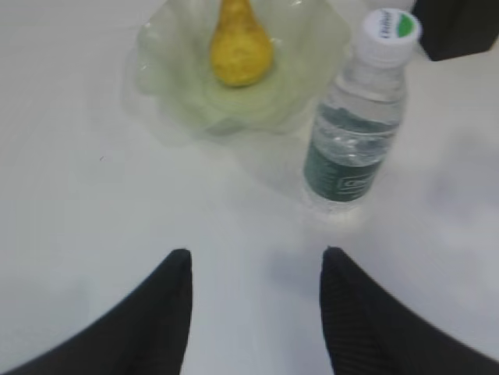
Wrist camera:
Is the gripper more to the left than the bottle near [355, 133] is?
yes
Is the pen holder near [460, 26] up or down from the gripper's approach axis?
Move the gripper up.
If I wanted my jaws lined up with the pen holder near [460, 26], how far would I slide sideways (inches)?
That's 8.4 inches to the right.
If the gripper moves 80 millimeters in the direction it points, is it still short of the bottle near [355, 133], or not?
yes
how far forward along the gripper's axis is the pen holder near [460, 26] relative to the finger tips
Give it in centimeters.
32.8 centimeters.
